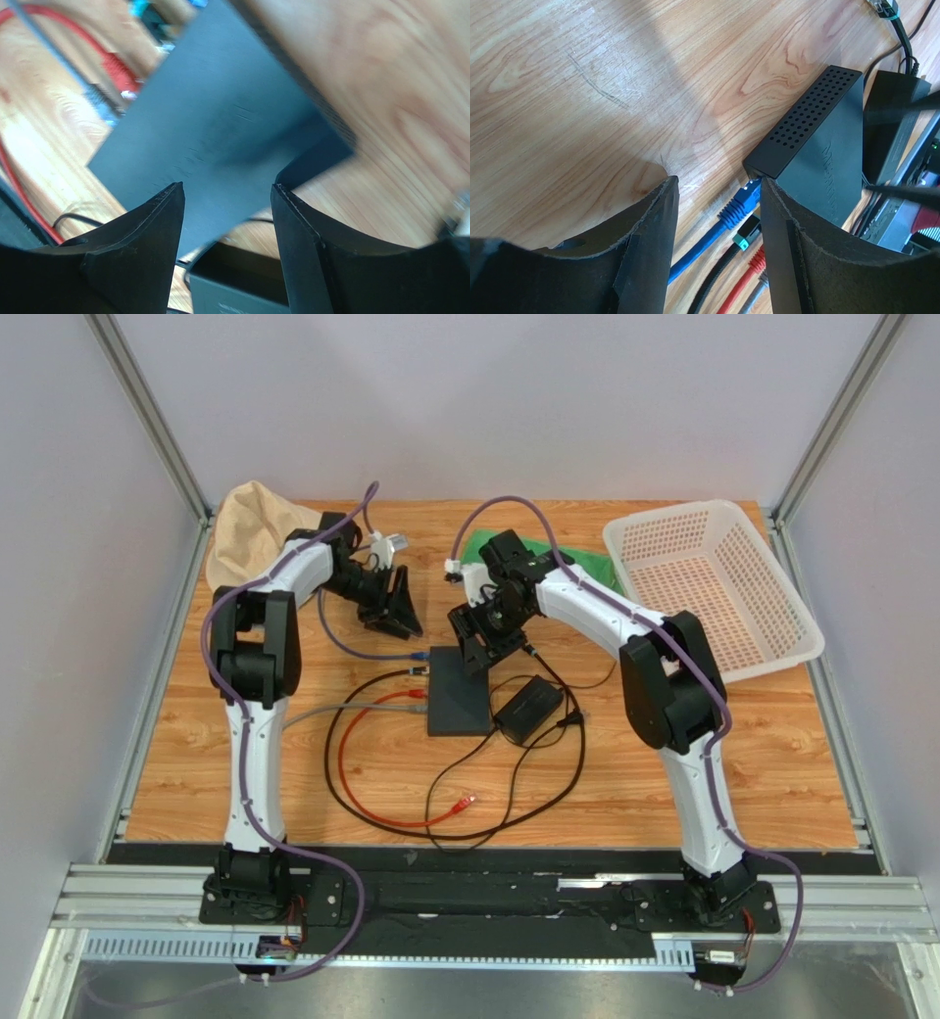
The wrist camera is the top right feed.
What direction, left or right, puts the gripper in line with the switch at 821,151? right
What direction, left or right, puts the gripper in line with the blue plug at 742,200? right
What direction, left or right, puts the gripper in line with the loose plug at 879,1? right
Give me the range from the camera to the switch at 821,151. 203 mm
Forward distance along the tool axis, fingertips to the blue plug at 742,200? 9 mm
